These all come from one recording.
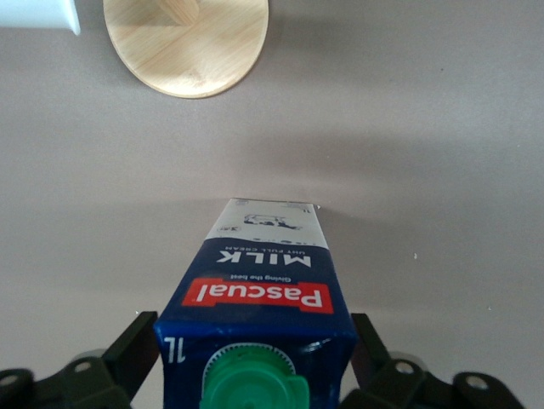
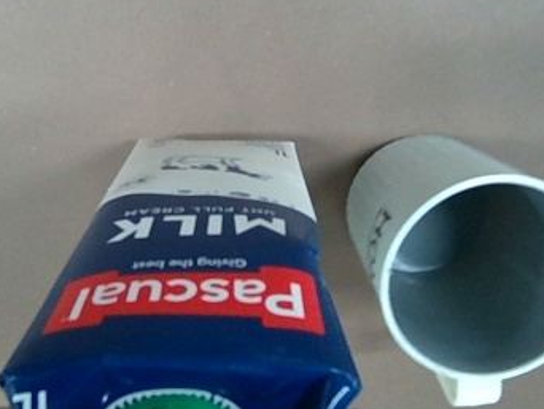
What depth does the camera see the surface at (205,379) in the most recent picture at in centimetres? 11.0
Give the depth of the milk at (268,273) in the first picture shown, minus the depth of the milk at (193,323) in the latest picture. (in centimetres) 3.1
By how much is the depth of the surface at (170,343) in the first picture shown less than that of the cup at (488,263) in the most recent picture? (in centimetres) 20.4
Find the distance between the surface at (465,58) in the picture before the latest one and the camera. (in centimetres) 26.3
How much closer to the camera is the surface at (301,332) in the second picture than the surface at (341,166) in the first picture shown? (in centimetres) 16.6
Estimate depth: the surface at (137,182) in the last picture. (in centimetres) 19.9
